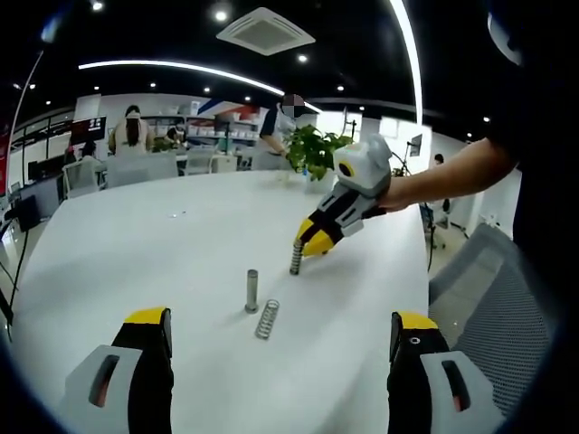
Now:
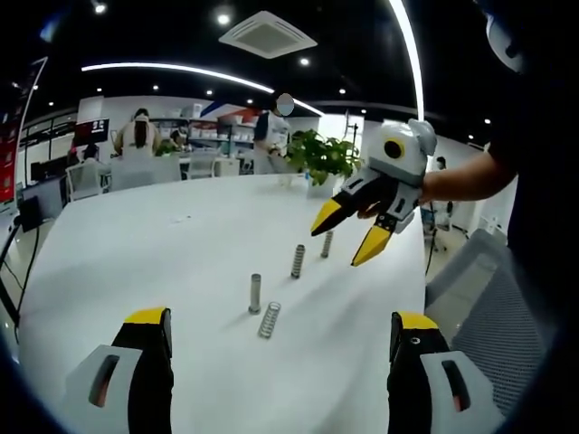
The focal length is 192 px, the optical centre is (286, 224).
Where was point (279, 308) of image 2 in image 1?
[277, 307]
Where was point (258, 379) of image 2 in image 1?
[255, 381]
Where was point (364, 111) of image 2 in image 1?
[362, 108]
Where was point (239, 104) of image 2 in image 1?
[236, 101]
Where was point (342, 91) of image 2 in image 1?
[340, 88]
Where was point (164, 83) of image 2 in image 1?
[161, 81]
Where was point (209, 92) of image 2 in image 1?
[207, 90]
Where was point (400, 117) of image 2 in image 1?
[398, 114]
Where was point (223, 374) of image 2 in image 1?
[219, 376]
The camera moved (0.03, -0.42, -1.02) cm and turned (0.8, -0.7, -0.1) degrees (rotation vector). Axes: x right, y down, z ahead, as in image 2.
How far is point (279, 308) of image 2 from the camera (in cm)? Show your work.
Same point in image 1: (277, 307)
Lens distortion: too large to triangulate
Depth ≈ 23.4 cm
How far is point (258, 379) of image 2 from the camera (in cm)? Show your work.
Same point in image 1: (255, 381)
Lens distortion: too large to triangulate
Depth ≈ 13.8 cm
